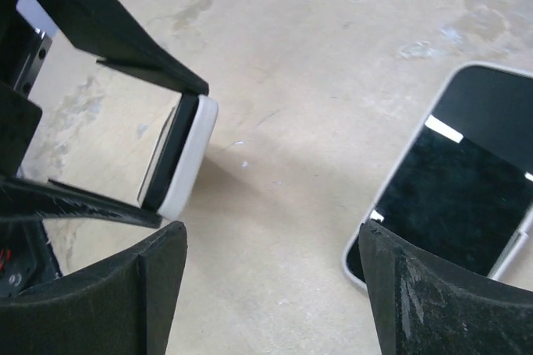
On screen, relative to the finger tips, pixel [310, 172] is higher.
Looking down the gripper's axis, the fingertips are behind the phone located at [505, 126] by 61 mm.
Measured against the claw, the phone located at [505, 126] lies right.
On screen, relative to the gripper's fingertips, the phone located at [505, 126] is higher.
